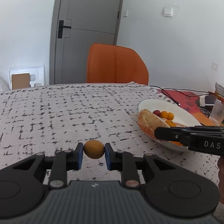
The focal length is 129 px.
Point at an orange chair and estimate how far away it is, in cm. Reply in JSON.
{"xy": [116, 64], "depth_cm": 78.9}
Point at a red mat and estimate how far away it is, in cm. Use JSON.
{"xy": [182, 96], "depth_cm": 57.3}
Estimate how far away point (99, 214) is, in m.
0.04
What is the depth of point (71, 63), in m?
1.54
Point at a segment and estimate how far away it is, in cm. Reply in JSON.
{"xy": [149, 121], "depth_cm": 18.8}
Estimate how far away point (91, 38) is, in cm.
144.1
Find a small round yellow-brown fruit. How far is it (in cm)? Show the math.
Pixel: (94, 149)
Opposite edges: (94, 139), (94, 159)
Apparent size = 159 - 139 = 20 px
True size ≈ 2.1 cm
Distance = focal length × true size / apparent size = 129 × 2.1 / 20 = 13.5 cm
